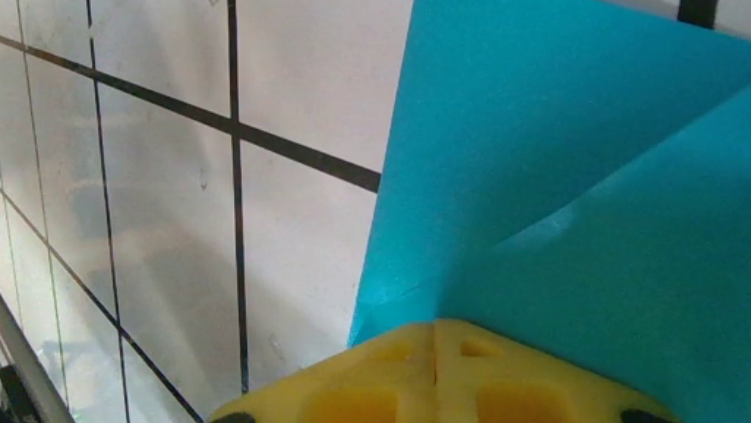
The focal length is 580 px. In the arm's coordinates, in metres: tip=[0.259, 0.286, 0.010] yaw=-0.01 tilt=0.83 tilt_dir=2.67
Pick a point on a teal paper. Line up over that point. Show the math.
Teal paper: pixel (537, 85)
Where the gripper would land: (449, 345)
Offset right in the image ~ 0.021 m
Offset up in the image ~ 0.043 m
Image right, in the arm's axes = (cos(yaw), sin(yaw)) = (cos(-0.01), sin(-0.01)) = (1.000, -0.010)
Image up, in the arm's axes = (-sin(yaw), cos(yaw)) = (0.010, 1.000)
Move = offset right * image right + offset up * image up = 0.021 * (1.000, -0.010) + 0.043 * (0.010, 1.000) = (0.021, 0.043) m
New position = tip + move = (0.259, 0.286) + (0.021, 0.043) = (0.280, 0.329) m
Distance to move = sqrt(0.021**2 + 0.043**2) = 0.048 m
Lined up already (within 0.02 m)? 0.048 >= 0.02, so no
